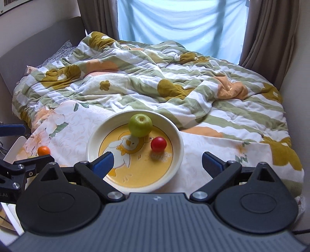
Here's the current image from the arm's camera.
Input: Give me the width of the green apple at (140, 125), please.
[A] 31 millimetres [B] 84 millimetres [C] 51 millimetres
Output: C
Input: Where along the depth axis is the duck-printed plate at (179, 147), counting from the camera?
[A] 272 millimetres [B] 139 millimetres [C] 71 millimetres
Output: A
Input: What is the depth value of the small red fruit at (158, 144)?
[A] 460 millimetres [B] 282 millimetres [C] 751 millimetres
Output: B
